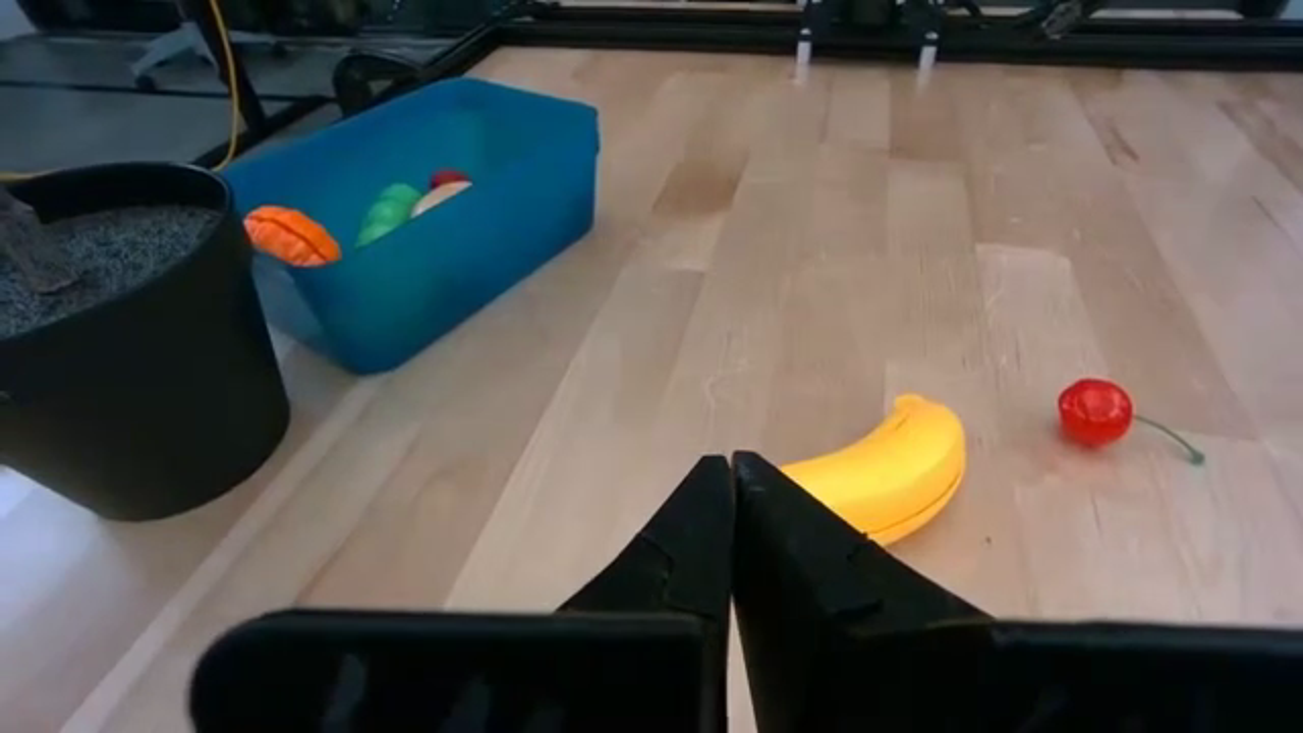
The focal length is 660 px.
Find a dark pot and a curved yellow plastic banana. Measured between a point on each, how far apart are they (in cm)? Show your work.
Dark pot: pixel (143, 389), depth: about 21.2 cm
Curved yellow plastic banana: pixel (884, 481), depth: about 21.2 cm
Gap in the image plane: about 24.2 cm
Depth gap = 21.2 - 21.2 = 0.0 cm
Total distance = sqrt(gap in the image plane^2 + depth gap^2) = sqrt(24.2^2 + 0.0^2) = 24.2 cm
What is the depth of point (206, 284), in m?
0.22
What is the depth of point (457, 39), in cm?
63.0
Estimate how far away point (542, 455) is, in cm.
26.7
